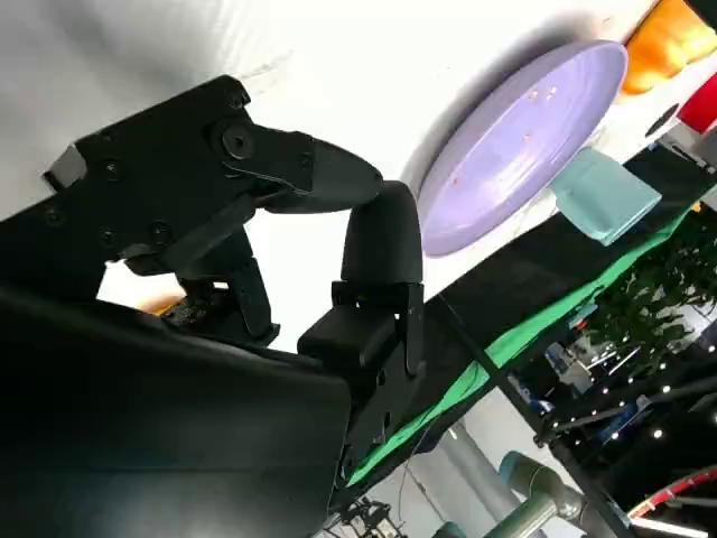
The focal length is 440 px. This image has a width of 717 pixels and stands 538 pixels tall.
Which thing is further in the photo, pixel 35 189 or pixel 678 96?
pixel 678 96

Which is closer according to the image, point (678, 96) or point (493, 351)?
point (678, 96)

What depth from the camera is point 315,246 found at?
0.946 ft

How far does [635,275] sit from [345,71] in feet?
14.889

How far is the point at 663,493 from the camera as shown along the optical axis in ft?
14.396

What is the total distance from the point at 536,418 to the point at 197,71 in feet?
2.832

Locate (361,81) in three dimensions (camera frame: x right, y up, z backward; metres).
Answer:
(0.001, 0.086, -0.195)

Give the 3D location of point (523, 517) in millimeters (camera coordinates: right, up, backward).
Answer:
(472, -700, -1246)

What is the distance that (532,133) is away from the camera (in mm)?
351

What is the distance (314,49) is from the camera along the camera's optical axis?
6.59 inches

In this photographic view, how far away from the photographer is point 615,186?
47.6 cm

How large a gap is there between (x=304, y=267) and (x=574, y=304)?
0.940m

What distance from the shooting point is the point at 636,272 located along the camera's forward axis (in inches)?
155.41

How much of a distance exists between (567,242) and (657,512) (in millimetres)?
5014

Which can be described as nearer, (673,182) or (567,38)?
(567,38)

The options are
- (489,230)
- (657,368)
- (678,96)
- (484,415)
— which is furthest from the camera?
(657,368)

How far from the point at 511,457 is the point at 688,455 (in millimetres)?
4359

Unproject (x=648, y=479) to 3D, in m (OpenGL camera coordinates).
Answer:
(3.069, -2.191, -4.612)

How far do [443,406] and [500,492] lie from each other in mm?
931

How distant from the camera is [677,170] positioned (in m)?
1.019

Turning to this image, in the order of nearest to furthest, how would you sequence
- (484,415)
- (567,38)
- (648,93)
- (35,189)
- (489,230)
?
(35,189) < (567,38) < (489,230) < (648,93) < (484,415)

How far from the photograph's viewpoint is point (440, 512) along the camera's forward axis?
1710 millimetres

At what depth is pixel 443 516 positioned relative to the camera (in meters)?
1.704
